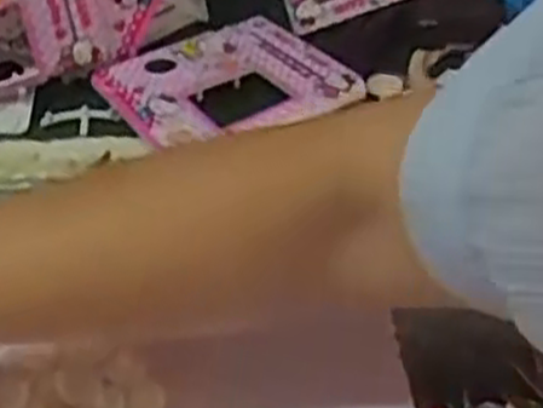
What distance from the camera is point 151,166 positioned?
14.59 inches

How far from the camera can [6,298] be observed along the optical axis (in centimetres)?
37.7

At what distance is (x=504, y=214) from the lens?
12.00 inches

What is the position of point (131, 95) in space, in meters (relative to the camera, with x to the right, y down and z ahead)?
(-0.088, -0.068, 0.606)

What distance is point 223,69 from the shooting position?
63.4 cm

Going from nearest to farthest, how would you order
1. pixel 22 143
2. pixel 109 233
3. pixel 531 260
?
pixel 531 260 < pixel 109 233 < pixel 22 143

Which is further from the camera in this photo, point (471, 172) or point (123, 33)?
point (123, 33)

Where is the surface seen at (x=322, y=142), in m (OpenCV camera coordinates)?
(0.019, -0.023, 0.369)

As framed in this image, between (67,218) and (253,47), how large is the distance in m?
0.317

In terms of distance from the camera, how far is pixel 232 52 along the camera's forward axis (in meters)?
0.654

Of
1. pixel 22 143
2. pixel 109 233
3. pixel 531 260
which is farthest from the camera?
pixel 22 143

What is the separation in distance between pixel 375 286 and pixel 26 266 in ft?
0.450

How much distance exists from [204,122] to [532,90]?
0.296 metres

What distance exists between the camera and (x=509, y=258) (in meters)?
0.306

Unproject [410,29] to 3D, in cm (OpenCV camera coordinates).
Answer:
(9.7, -12.2, 68.4)

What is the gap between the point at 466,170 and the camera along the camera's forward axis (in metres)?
0.317

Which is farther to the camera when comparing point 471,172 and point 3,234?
point 3,234

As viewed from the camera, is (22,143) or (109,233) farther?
(22,143)

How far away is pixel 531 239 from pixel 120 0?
0.403 m

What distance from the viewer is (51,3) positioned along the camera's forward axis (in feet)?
1.938

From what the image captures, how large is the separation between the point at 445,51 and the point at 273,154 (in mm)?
333

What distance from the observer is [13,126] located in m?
0.615

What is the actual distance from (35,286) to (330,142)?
12.8 cm
